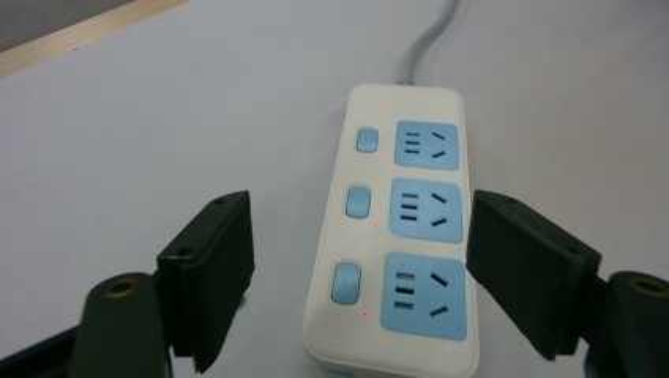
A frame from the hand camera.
The span of the blue switch near (347, 271) from edge to edge is 0.011 meters.
The power strip is at a depth of 0.138 meters.
Lengthwise, the blue switch near (347, 271) comes in at around 0.018 meters.
The image puts the blue switch near (347, 271) at a depth of 0.153 meters.
